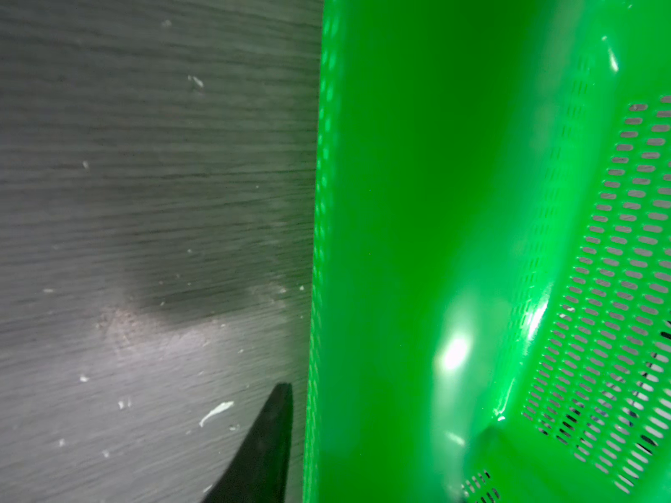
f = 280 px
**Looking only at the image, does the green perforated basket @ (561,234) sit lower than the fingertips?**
no

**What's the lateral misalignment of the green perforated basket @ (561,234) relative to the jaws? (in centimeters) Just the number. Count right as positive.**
14.6

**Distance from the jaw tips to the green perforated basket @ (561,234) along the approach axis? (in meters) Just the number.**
0.095

